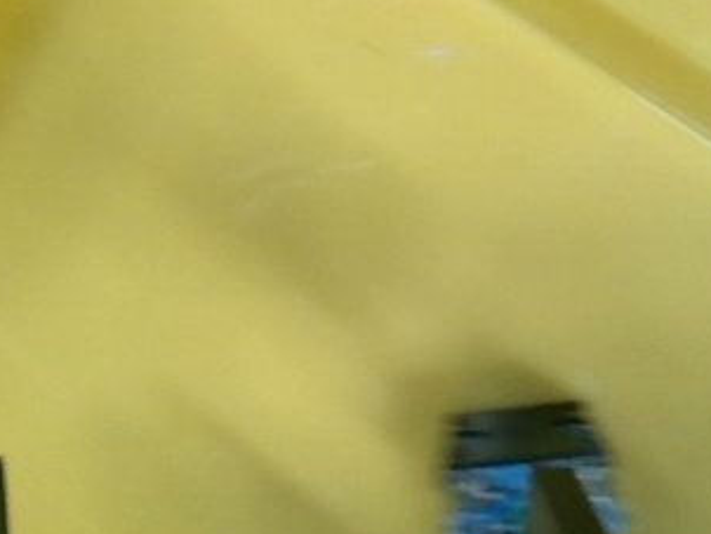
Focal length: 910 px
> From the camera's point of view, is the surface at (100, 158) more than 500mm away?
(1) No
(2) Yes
(1)
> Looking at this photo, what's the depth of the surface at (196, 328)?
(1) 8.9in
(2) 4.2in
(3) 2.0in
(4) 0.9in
(1)
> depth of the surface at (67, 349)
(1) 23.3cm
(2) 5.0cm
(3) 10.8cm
(1)
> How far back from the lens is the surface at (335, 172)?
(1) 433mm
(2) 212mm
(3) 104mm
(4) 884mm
(2)
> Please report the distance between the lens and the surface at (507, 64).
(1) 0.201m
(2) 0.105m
(1)
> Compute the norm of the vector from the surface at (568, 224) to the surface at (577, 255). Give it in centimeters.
0.8cm.
